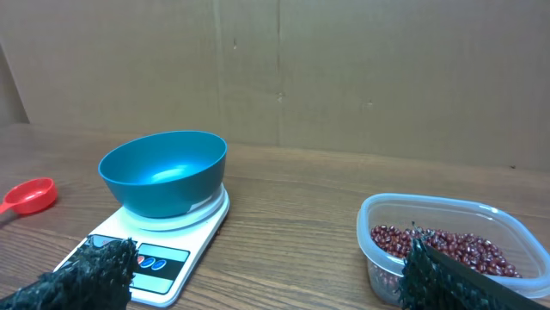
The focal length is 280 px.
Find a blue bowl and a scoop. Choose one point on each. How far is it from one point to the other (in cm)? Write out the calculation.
Blue bowl: pixel (161, 172), depth: about 45.0 cm
Scoop: pixel (33, 195), depth: about 44.9 cm
Offset in the image plane: about 21.3 cm
Depth offset = 45.0 - 44.9 = 0.1 cm
Distance = sqrt(offset in the image plane^2 + depth offset^2) = sqrt(21.3^2 + 0.1^2) = 21.3 cm
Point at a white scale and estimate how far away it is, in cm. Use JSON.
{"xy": [173, 239], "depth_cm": 34.1}
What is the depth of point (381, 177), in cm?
51.2
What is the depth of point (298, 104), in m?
0.610
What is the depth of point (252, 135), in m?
0.670
